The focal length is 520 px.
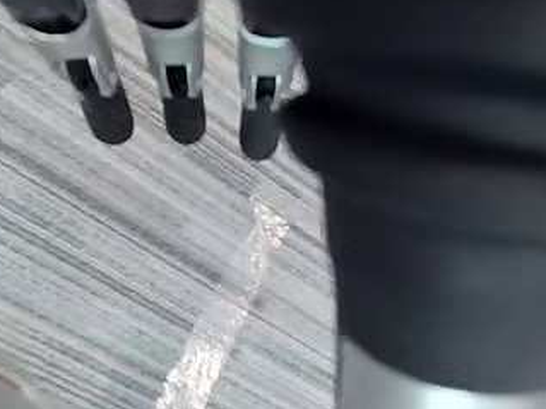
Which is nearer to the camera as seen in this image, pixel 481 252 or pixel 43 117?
pixel 481 252

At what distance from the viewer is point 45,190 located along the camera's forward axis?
507 millimetres

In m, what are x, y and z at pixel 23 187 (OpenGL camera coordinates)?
(-0.243, 0.016, -0.498)

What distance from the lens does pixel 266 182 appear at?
610 mm

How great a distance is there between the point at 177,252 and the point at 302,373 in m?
0.204

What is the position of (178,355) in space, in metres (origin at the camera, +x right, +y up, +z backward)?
(-0.101, -0.161, -0.538)

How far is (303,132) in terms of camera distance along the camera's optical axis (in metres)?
0.053

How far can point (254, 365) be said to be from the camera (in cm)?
56.9

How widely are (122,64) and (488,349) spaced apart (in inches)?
22.22

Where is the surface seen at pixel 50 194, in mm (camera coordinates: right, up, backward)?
(-221, 9, -509)

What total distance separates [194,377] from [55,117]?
30.4 centimetres

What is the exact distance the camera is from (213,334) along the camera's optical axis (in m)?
0.557

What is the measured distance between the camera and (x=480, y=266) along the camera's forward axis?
0.047 m

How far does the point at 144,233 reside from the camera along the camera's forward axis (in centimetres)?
54.4

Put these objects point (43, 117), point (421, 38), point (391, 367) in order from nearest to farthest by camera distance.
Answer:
point (421, 38) < point (391, 367) < point (43, 117)

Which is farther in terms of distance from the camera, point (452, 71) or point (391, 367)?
point (391, 367)

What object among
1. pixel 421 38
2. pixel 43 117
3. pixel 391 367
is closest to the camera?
pixel 421 38

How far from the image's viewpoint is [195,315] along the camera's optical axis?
553 mm

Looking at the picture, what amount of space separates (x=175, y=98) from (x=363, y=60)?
0.141 metres

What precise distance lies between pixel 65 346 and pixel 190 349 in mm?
126

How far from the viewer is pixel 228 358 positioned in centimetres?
55.9

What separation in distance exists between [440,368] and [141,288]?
500mm

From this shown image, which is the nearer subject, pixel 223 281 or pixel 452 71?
pixel 452 71
